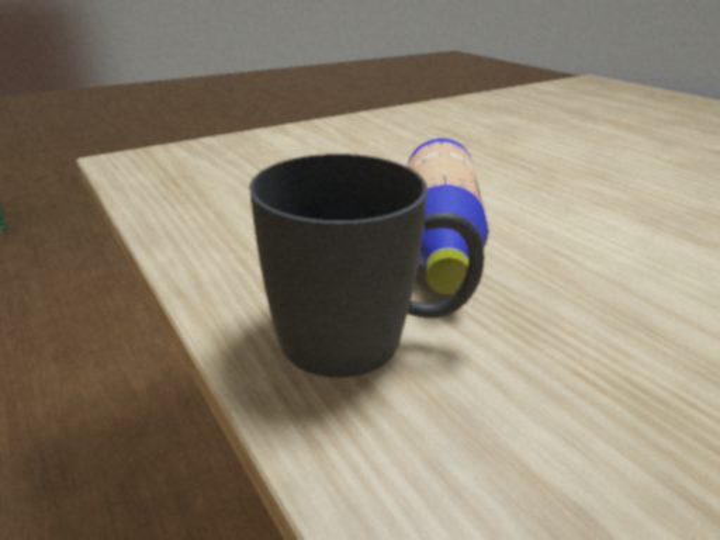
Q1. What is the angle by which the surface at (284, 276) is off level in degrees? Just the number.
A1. 87

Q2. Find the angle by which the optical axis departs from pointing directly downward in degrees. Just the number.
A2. 58

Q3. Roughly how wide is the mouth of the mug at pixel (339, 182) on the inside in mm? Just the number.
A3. 95

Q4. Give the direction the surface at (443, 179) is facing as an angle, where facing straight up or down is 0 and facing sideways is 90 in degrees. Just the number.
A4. 6

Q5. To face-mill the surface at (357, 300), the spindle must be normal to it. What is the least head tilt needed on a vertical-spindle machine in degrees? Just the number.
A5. 86

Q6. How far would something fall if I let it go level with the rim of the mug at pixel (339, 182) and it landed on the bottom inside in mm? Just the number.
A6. 102

